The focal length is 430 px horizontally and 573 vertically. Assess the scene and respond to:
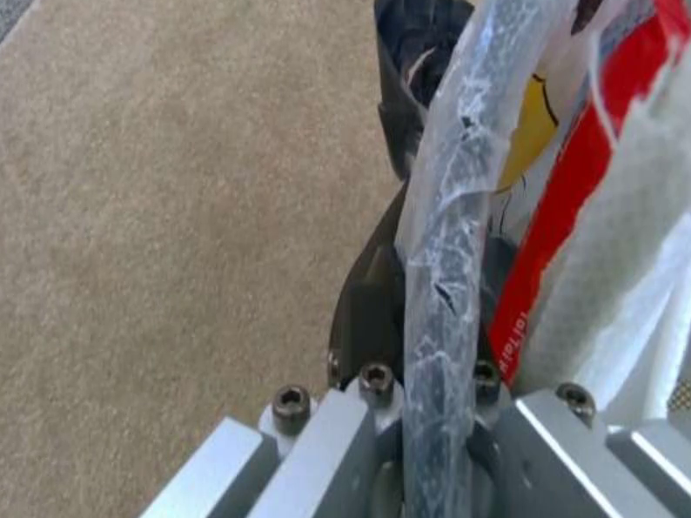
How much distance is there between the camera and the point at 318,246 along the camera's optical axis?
423 millimetres

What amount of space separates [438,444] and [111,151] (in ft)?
1.391

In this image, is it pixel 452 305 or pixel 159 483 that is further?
pixel 159 483

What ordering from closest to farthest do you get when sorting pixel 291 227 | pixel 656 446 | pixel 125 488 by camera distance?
pixel 656 446 → pixel 125 488 → pixel 291 227

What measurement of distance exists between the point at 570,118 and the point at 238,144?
34.7 centimetres

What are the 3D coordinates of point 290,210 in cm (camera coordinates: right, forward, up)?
(-5.5, 42.7, 3.6)

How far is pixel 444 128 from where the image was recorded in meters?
0.098

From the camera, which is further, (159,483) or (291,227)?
(291,227)

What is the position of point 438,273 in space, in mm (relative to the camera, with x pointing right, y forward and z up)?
(20, 92, -2)

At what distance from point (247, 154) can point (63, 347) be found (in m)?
0.209

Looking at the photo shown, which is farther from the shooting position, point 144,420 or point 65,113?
point 65,113

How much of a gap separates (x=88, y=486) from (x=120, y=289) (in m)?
0.124

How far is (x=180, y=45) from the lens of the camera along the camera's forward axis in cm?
46.5

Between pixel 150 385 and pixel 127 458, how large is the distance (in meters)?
0.046

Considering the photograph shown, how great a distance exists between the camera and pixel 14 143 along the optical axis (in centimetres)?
40.8

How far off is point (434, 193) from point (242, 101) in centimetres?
40.0

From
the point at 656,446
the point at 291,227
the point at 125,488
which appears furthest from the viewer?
the point at 291,227

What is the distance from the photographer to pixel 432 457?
90mm

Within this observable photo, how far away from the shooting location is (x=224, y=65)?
18.32 inches

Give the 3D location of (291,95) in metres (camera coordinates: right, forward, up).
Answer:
(-0.058, 0.467, 0.134)

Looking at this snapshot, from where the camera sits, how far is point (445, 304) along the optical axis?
0.091m

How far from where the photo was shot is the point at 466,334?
9.2 cm

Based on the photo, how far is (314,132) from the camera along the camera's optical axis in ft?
1.503
